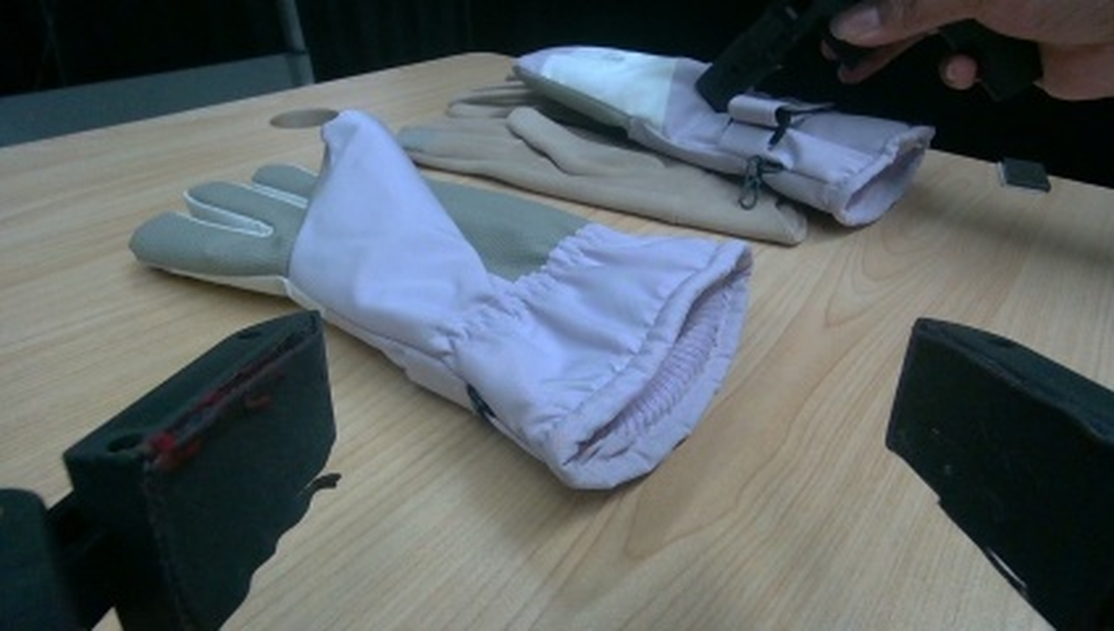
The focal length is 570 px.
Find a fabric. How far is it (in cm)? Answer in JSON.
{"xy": [834, 159], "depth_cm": 26.0}
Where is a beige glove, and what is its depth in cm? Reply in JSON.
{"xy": [497, 140], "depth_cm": 34.6}
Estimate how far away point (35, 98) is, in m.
0.631
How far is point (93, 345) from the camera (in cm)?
20.3
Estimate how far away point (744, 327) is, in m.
0.215
